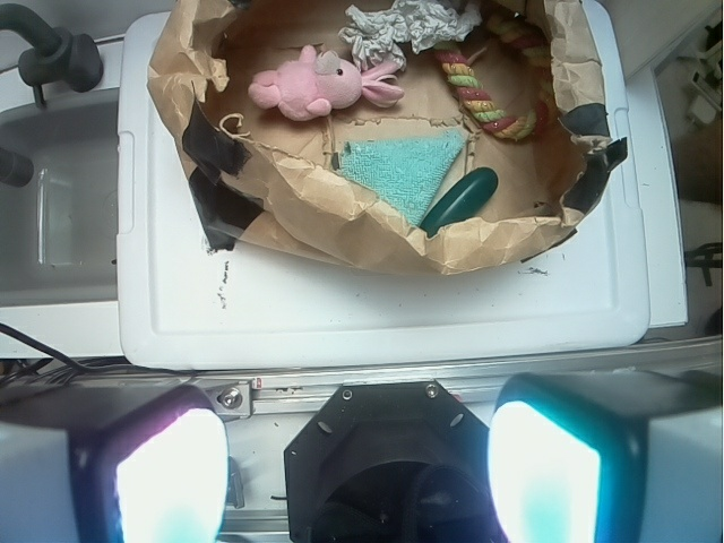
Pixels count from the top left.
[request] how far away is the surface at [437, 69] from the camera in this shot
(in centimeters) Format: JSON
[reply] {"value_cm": 29.6}
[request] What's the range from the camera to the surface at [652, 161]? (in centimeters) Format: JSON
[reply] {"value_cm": 28.8}
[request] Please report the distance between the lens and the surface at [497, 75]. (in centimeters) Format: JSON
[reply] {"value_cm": 28.8}
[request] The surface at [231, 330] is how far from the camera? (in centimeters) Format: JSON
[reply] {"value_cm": 28.6}
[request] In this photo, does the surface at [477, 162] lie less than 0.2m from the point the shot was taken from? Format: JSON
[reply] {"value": false}
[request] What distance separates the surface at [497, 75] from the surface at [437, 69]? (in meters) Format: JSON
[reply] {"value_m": 0.048}
